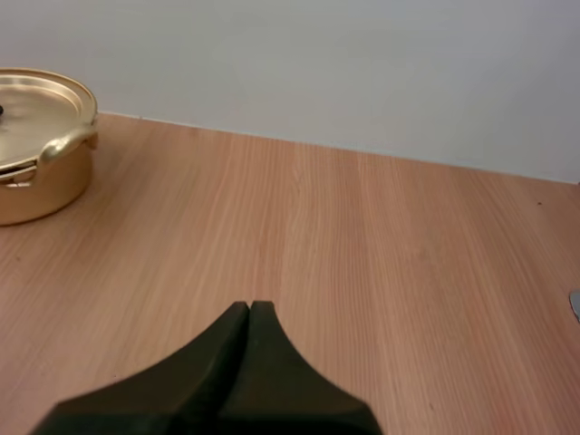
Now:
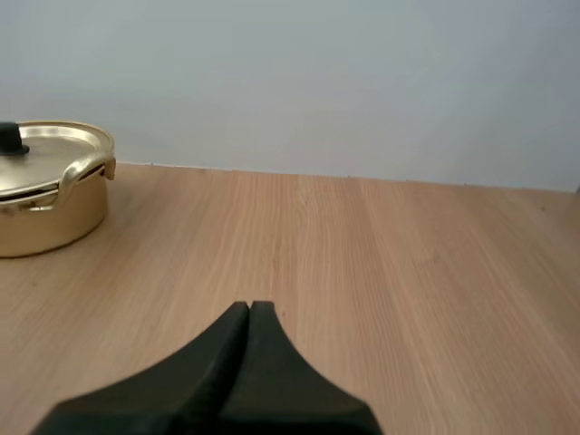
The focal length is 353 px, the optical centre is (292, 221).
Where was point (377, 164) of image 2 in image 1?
[378, 139]
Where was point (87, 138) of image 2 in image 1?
[67, 94]
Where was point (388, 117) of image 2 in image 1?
[396, 91]
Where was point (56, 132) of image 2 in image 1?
[31, 84]
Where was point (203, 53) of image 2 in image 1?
[198, 1]
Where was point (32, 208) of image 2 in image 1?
[9, 185]
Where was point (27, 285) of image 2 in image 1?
[11, 258]
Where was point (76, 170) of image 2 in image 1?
[55, 149]
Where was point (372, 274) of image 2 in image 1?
[357, 268]
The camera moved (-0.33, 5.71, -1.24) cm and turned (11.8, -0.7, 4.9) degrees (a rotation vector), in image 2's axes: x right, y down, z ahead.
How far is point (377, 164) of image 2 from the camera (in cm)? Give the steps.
In image 1: (378, 139)
Lens distortion: small
Without the rotation = (378, 139) rotated by (-11.8, 0.7, -4.9) degrees = (376, 206)
Shift in y = 206 − 164 = 42 px
Pixels from centre = 206 − 221 = -15 px
Depth = (focal length × move down − pixels from centre × move ahead) / shift = (353 × 5.71 − (-15) × (-1.24)) / 42 = (2015.63 − 18.6) / 42 = 1997.03 / 42 = 47.5 cm
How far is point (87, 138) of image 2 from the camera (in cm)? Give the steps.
In image 1: (67, 94)
Lens distortion: small
Without the rotation = (67, 94) rotated by (-11.8, 0.7, -4.9) degrees = (76, 190)
Shift in y = 190 − 138 = 52 px
Pixels from centre = 190 − 221 = -31 px
Depth = (focal length × move down − pixels from centre × move ahead) / shift = (353 × 5.71 − (-31) × (-1.24)) / 52 = (2015.63 − 38.44) / 52 = 1977.19 / 52 = 38.0 cm
